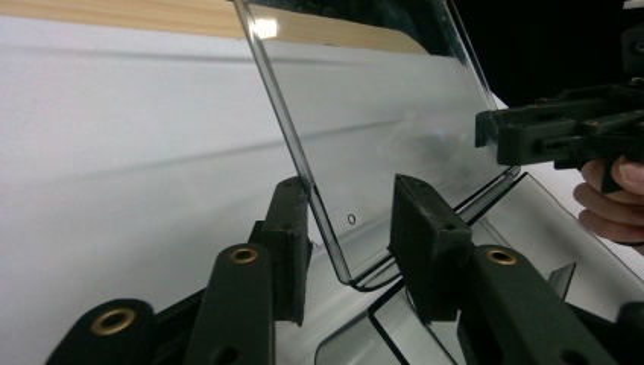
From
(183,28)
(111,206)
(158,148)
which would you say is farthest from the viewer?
(183,28)

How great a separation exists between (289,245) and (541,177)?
1.226 feet

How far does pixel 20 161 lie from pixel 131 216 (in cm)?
4.1

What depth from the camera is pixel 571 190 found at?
372 millimetres

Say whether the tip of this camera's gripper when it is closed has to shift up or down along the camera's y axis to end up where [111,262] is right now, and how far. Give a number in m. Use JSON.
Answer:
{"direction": "down", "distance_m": 0.019}

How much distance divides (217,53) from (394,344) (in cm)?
19.6

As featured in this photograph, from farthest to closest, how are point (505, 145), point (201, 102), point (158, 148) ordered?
point (505, 145)
point (201, 102)
point (158, 148)

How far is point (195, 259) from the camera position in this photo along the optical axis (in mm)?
122

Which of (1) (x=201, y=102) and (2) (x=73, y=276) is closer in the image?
(2) (x=73, y=276)

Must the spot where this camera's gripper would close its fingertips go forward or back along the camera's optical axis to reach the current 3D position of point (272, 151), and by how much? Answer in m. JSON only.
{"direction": "forward", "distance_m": 0.067}

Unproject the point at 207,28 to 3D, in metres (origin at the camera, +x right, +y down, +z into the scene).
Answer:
(-0.095, -0.128, 0.272)

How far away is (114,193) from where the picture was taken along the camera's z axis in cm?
12.4

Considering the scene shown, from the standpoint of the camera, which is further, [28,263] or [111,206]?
[111,206]

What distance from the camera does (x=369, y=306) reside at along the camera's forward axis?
14.4cm

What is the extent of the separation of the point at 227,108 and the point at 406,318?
142mm

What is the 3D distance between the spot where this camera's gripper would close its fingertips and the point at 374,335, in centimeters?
6.2

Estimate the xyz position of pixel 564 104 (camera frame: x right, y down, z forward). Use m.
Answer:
(0.162, -0.052, 0.219)

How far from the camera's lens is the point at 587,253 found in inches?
11.39

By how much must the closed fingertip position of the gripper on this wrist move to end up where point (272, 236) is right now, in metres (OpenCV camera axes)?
(-0.020, 0.004, -0.041)

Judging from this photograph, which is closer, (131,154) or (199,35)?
(131,154)

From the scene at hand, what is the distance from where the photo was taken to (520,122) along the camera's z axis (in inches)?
8.50

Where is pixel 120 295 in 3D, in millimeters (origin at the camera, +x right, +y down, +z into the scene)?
(-64, 36, 104)

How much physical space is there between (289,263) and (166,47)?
17.6 centimetres

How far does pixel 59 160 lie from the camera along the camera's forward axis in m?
0.122

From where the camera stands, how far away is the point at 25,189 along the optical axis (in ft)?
0.361

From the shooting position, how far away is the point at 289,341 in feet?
0.392

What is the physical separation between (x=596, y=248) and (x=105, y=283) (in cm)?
38.3
